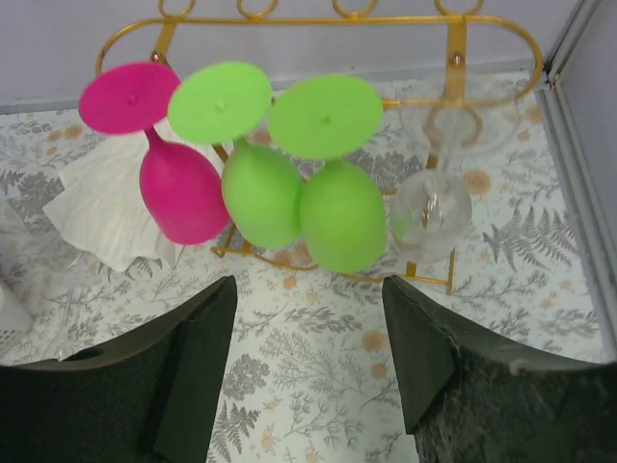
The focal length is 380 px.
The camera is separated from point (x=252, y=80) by 26.6 cm.
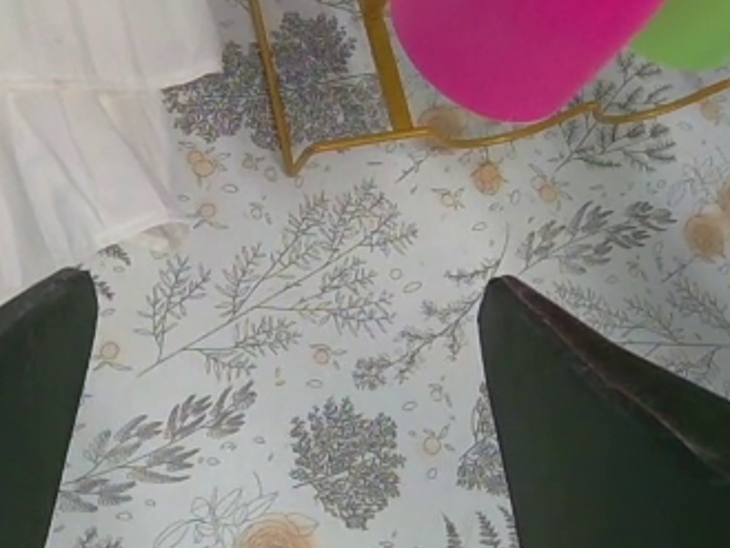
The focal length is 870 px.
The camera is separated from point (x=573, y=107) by 50.4 cm.
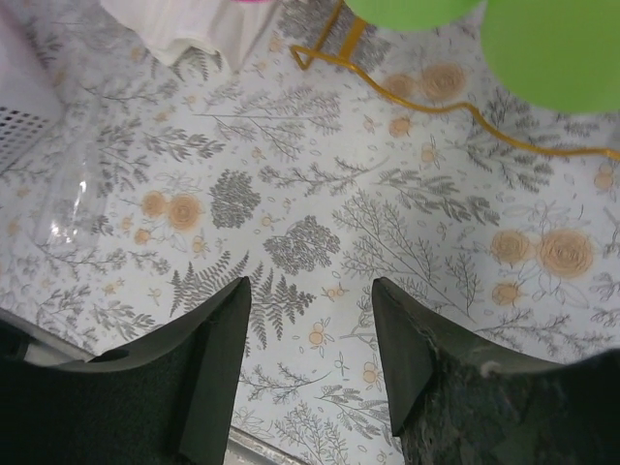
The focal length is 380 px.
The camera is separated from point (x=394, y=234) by 34.1 cm.
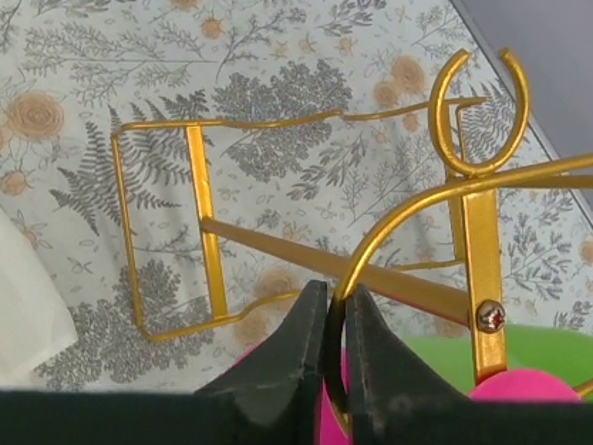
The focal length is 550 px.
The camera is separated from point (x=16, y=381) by 38.2 cm.
